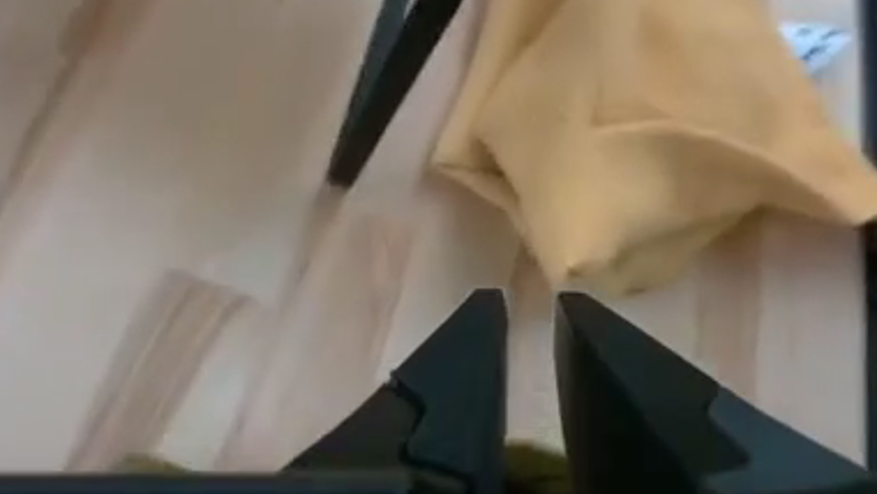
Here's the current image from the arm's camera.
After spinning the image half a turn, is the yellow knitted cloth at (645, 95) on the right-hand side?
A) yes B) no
B) no
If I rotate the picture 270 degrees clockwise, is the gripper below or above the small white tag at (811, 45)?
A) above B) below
B) below
